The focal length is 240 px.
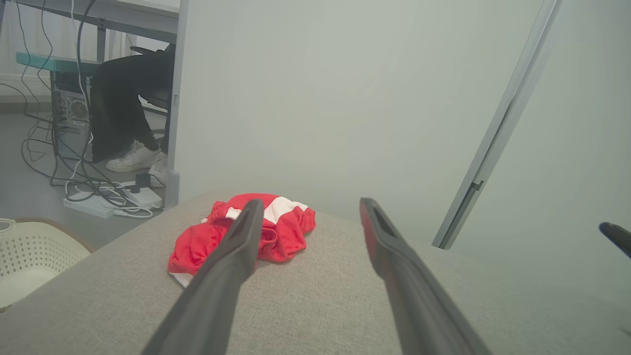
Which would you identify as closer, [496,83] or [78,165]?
[496,83]

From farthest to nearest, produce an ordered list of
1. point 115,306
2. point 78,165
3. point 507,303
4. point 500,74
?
point 78,165
point 500,74
point 507,303
point 115,306

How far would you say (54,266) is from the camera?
0.647 m

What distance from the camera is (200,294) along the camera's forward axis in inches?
2.39

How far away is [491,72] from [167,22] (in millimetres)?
974

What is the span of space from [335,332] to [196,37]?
86.6cm

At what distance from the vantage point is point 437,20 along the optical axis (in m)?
0.633

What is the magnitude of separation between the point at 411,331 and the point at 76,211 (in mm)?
1356

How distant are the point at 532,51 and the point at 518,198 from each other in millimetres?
424

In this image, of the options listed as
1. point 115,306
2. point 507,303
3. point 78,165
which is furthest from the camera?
point 78,165

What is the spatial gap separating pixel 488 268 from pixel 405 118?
44.6 cm

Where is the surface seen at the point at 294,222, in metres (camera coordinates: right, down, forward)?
(-0.034, 0.055, 0.396)

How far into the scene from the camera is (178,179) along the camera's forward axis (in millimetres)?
881

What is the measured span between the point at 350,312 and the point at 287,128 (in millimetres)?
607

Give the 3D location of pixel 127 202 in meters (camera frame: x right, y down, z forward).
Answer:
(-0.853, 0.061, 1.077)

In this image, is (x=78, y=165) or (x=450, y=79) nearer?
(x=450, y=79)

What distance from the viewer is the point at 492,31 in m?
0.622

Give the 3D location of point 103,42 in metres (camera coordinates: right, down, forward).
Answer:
(-1.265, -0.877, 1.368)

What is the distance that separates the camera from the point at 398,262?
75mm

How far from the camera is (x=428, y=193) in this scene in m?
0.774

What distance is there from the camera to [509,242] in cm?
78.3

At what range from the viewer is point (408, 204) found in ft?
2.601

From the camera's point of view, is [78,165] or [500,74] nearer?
[500,74]
